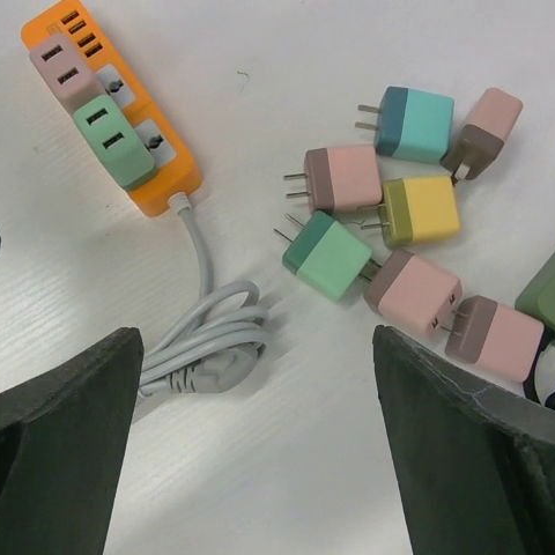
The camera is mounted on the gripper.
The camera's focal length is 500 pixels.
If a box is put right beside the orange socket strip on its left-hand side in the picture, is it horizontally closer to the pink-brown plug seen at (61, 64) than the orange socket strip is?
=> yes
To correct an aim that landed on the pink-brown plug seen at (61, 64) when the orange socket strip was the target, which way in the image should it move, left or right?
=> right
A graduated filter darkens the photo progressively toward its bottom edge. Which of the pink-brown plug seen at (61, 64) or the orange socket strip gets darkened more?
=> the orange socket strip
If the items were numbered upward starting from the bottom of the picture, which of the orange socket strip or the pink-brown plug seen at (61, 64) gets the larger number?
=> the pink-brown plug
